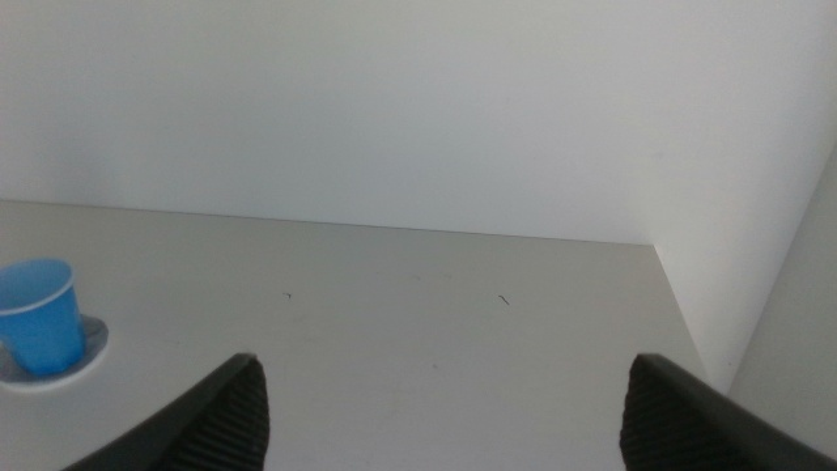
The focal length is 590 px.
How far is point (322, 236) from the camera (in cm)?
65.4
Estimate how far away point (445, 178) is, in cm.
65.8
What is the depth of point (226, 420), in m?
0.09
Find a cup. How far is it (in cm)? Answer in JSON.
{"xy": [38, 314], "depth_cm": 43.4}
